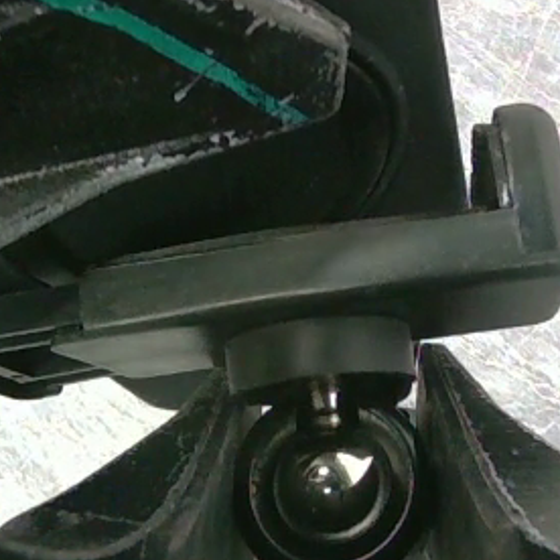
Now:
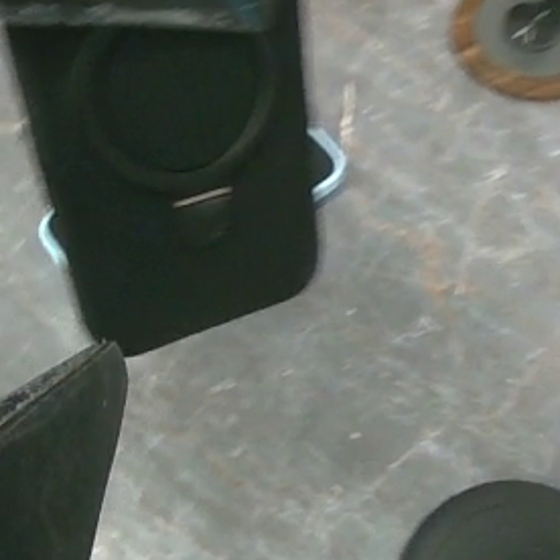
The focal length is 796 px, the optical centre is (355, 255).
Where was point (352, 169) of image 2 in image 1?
hidden
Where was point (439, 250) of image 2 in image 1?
hidden
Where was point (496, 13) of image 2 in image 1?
out of view
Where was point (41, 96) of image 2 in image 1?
moved
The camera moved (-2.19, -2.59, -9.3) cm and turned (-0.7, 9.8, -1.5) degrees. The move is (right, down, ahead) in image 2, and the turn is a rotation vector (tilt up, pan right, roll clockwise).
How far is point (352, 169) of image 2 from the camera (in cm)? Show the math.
In image 1: hidden, so can't triangulate
Estimated depth ≈ 44.0 cm
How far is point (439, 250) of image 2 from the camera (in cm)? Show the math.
In image 1: hidden, so can't triangulate
Estimated depth ≈ 42.2 cm
